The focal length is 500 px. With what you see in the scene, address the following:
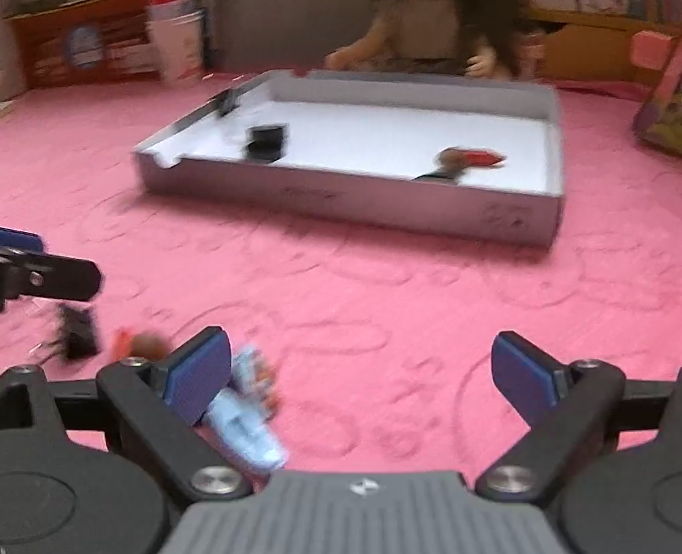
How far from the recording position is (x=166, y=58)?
61.0 centimetres

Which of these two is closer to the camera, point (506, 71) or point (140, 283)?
point (140, 283)

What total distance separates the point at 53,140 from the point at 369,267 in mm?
443

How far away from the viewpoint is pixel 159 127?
19.60 inches

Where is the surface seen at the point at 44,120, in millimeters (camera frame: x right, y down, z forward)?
(-411, -201, 583)

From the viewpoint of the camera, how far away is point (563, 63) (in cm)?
52.5

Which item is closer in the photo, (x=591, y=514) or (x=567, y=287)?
(x=591, y=514)

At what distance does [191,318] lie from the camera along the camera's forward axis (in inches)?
9.99

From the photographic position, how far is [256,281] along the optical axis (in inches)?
10.90

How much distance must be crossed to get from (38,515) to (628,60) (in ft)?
2.133

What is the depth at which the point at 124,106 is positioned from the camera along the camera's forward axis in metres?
0.579

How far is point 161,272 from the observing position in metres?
0.287

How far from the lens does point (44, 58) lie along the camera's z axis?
74.6cm

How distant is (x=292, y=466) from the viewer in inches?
7.23

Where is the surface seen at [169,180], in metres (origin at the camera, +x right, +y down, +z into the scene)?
(-0.127, -0.069, 0.352)

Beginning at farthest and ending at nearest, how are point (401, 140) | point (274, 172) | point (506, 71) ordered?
point (506, 71), point (401, 140), point (274, 172)

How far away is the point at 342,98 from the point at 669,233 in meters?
0.349

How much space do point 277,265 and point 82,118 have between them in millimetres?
448

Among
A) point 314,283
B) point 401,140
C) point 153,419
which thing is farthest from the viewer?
point 401,140

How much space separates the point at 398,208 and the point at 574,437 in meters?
0.239

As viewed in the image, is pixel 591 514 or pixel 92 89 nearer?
pixel 591 514

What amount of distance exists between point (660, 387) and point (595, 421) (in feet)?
0.074

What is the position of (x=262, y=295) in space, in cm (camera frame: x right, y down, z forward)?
(-4.2, 1.0, 26.7)
